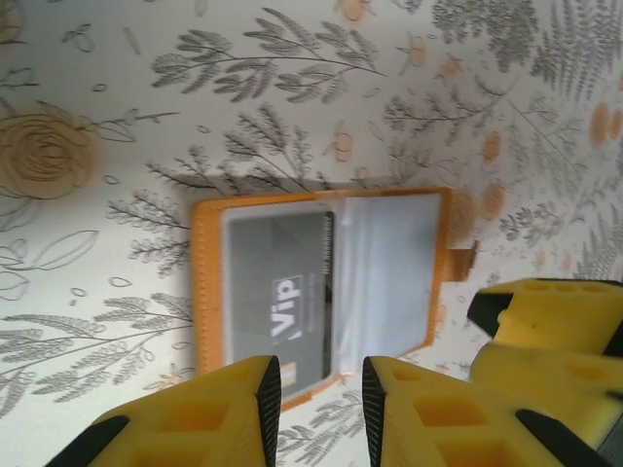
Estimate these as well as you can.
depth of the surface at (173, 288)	5.9 inches
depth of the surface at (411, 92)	8.0 inches
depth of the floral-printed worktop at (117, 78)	4.9 inches
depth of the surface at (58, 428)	5.3 inches
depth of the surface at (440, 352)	10.5 inches
